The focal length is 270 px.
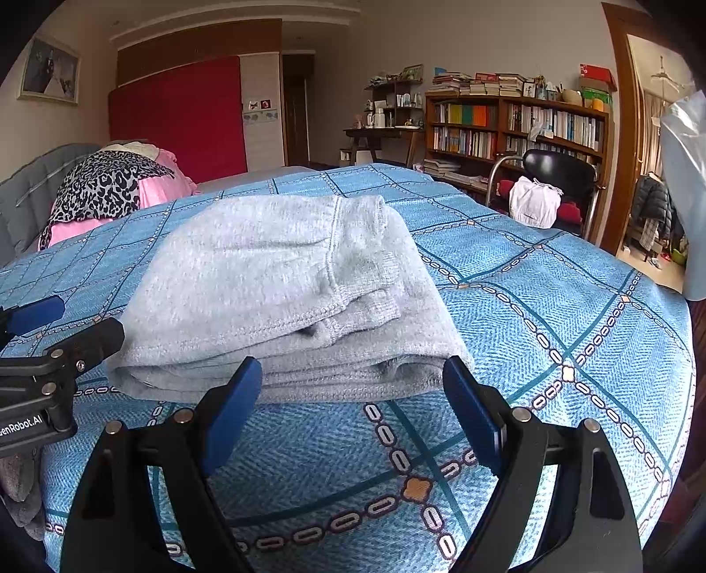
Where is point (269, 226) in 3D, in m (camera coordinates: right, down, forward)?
(-0.070, -0.054, 0.226)

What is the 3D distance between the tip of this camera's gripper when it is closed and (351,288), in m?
0.047

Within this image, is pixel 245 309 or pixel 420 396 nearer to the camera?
pixel 420 396

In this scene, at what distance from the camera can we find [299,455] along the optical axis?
0.105 metres

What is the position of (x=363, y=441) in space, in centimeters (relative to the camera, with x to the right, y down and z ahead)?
(0.6, 7.1, 11.0)

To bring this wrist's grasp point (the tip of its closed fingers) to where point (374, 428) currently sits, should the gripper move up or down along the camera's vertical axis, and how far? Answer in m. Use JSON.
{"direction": "down", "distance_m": 0.030}

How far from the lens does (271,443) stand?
111 mm

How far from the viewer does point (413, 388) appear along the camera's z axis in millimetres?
132

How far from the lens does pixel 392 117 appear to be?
2648mm

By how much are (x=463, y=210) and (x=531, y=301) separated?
0.889 ft

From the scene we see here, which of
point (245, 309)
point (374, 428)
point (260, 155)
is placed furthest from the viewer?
point (260, 155)

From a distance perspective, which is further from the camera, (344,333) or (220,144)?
(220,144)

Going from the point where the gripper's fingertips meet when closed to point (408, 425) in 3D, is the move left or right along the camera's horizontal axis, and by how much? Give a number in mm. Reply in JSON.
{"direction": "right", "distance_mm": 27}

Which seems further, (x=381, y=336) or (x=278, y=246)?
(x=278, y=246)

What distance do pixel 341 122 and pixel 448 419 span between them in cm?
450.6

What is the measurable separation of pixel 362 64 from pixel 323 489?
4294 millimetres

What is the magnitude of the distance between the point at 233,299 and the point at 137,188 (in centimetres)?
104.9

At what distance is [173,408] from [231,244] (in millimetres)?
138

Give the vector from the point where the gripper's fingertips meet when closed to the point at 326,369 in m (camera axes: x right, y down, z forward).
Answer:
(-0.013, 0.004, 0.003)

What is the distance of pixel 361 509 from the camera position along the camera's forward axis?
0.270ft

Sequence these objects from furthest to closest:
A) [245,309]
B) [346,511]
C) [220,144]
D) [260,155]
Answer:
[260,155] → [220,144] → [245,309] → [346,511]

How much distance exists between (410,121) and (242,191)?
8.958 ft

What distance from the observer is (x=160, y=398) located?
0.450ft

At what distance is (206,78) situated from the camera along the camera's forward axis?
2264 millimetres

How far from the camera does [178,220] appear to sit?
0.489 metres

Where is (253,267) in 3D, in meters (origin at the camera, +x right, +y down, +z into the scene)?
(-0.072, -0.016, 0.193)

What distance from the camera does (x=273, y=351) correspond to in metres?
0.140
